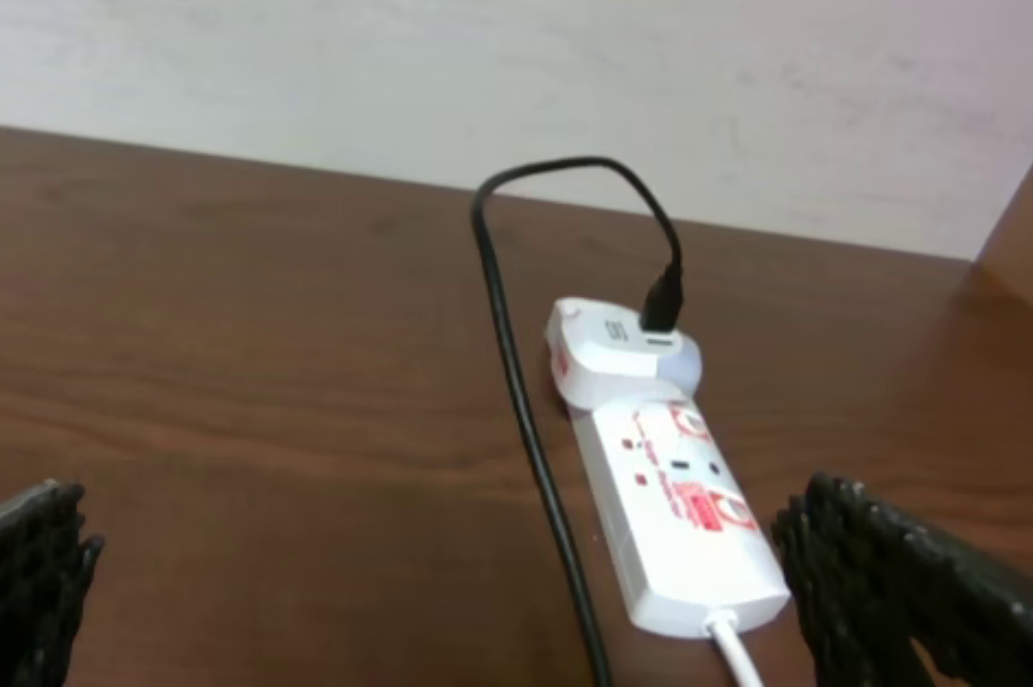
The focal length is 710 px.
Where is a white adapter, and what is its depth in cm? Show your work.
Pixel: (613, 362)
Opposite edges: (553, 357), (690, 339)
Size in pixels = √((690 - 553)² + (357 - 339)²) = 138 px
Actual size ≈ 6.8 cm
Depth = focal length × actual size / size in pixels = 710 × 6.8 / 138 = 35.0 cm
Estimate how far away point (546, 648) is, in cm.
26.0
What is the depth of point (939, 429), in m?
0.425
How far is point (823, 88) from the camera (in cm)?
58.4
